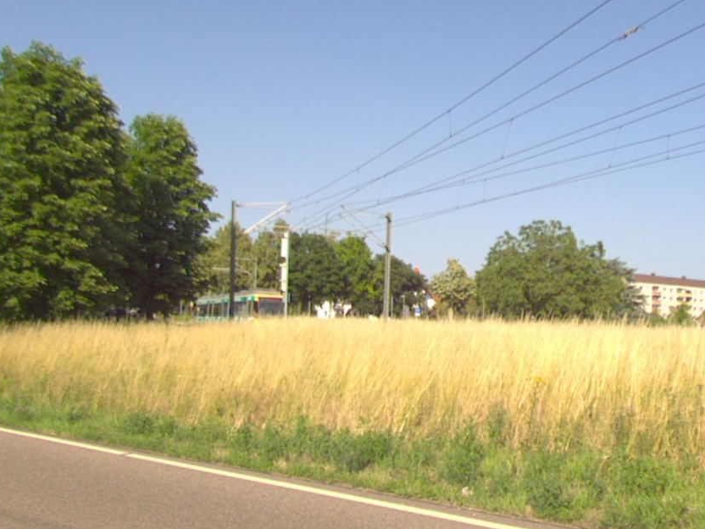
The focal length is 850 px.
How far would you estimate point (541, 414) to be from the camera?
827 cm

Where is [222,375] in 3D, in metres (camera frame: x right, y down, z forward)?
(-1.97, 1.64, 12.97)

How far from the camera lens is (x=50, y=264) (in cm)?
2950

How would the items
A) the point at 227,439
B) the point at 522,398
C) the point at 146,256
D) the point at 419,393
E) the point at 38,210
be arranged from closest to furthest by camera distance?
the point at 522,398 → the point at 419,393 → the point at 227,439 → the point at 38,210 → the point at 146,256

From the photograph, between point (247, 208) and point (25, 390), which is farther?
point (247, 208)

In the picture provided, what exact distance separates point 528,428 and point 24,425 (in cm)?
741

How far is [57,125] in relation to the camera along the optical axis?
34494 millimetres

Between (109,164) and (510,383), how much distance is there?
87.3 ft

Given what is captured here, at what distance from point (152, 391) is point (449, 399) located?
6.23m

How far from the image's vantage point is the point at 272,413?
10.9 metres

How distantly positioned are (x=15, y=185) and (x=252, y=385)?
23.5 meters

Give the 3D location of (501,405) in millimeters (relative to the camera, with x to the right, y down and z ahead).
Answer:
(1521, 1400, 8482)

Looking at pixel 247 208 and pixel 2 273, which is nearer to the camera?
pixel 2 273

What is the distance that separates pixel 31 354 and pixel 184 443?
1063 cm

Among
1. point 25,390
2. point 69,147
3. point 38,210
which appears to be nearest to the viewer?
point 25,390

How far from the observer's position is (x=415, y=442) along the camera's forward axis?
8935 millimetres

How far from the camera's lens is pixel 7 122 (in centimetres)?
3034

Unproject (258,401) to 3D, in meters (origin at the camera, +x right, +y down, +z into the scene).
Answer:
(-1.22, 1.76, 11.17)

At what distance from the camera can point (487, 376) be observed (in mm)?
9170

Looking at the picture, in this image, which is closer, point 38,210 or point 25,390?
point 25,390

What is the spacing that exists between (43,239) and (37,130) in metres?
3.74

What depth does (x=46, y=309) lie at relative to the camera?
31.7m

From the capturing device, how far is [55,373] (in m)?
16.2
